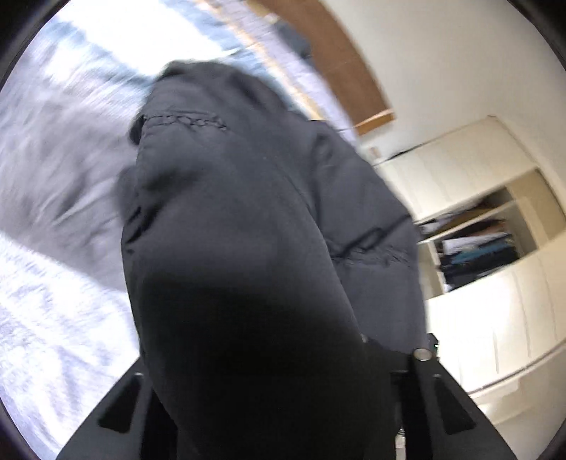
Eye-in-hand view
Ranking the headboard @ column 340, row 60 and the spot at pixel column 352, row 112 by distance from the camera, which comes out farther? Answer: the spot at pixel column 352, row 112
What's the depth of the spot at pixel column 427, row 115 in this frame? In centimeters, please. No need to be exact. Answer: 146 cm
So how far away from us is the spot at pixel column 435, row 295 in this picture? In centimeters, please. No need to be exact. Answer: 145 cm
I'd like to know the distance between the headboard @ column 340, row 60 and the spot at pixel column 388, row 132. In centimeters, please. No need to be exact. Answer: 85 cm
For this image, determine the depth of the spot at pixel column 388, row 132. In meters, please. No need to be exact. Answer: 1.68 m
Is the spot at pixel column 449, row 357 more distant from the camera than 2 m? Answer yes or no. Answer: no
